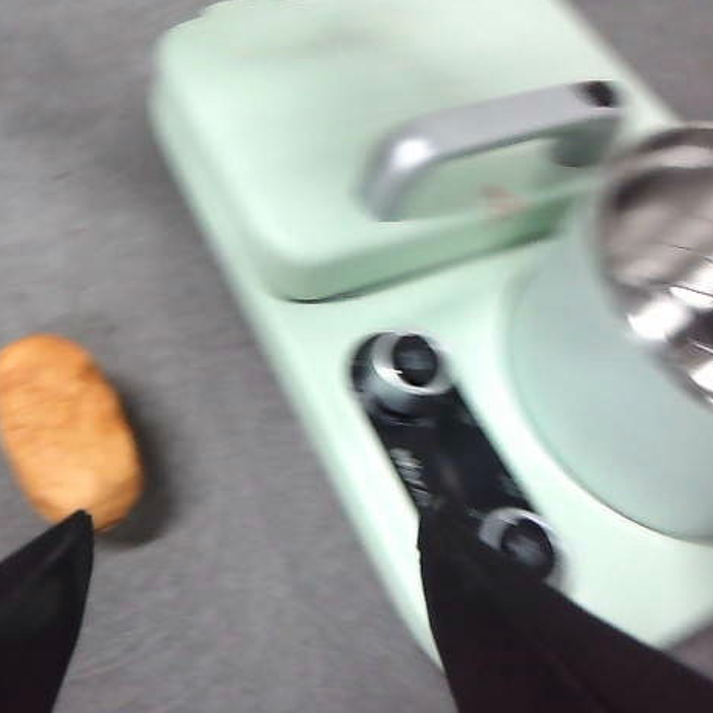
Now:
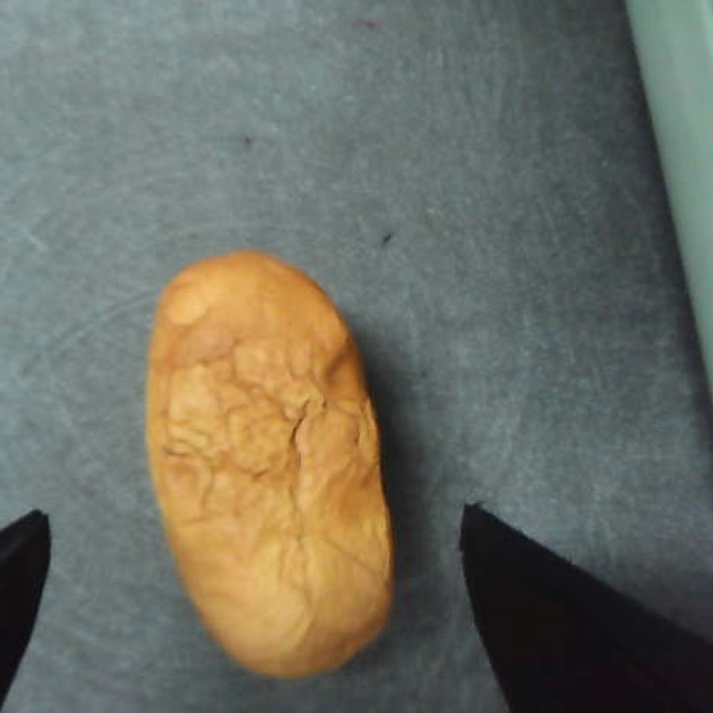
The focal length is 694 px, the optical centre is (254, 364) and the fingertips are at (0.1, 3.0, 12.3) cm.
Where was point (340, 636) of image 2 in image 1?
[116, 487]
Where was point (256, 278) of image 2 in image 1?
[40, 343]
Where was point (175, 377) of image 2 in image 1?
[7, 395]
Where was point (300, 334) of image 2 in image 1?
[66, 360]
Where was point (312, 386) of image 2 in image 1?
[77, 382]
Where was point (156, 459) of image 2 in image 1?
[3, 435]
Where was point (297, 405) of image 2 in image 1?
[71, 392]
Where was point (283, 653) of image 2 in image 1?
[90, 498]
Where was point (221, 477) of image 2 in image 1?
[39, 432]
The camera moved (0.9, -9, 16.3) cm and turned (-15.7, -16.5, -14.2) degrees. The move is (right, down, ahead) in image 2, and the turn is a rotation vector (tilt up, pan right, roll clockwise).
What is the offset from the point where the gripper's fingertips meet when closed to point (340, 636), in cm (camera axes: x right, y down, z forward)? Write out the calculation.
Match in image 1: (116, 487)
Lens distortion: small
With the camera's turn undone = (116, 487) rotated by (15.7, 16.5, 14.2) degrees = (315, 283)
Disparity in y = 283 - 636 = -353 px
Pixels from centre = 283 - 364 = -81 px
Depth = (focal length * move down - pixels from centre * move ahead) / disparity = (694 * (-9) - (-81) * 16.3) / (-353) = (-6246 - (-1320.3)) / (-353) = -4925.7 / (-353) = 14.0 cm
Right of the camera = (x - centre x) * depth / focal length = (340 - 254) * 14.0 / 694 = 1.7 cm
Down from the camera = (y - centre y) * depth / focal length = (636 - 364) * 14.0 / 694 = 5.5 cm
From the fingertips = (right, down, depth) - fingertips = (1.7, 5.5, 14.0) - (0.1, 3.0, 12.3) = (1.6, 2.5, 1.7) cm
Between the fingers? no
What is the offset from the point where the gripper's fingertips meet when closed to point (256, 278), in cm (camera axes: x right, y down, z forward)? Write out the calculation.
Match in image 1: (40, 343)
Lens distortion: small
With the camera's turn undone = (40, 343) rotated by (15.7, 16.5, 14.2) degrees = (275, 123)
Disparity in y = 123 - 278 = -155 px
Pixels from centre = 123 - 364 = -241 px
Depth = (focal length * move down - pixels from centre * move ahead) / disparity = (694 * (-9) - (-241) * 16.3) / (-155) = (-6246 - (-3928.3)) / (-155) = -2317.7 / (-155) = 15.0 cm
Right of the camera = (x - centre x) * depth / focal length = (256 - 254) * 15.0 / 694 = 0.0 cm
Down from the camera = (y - centre y) * depth / focal length = (278 - 364) * 15.0 / 694 = -1.9 cm
From the fingertips = (right, down, depth) - fingertips = (0.0, -1.9, 15.0) - (0.1, 3.0, 12.3) = (-0.1, -4.9, 2.7) cm
Between the fingers? no
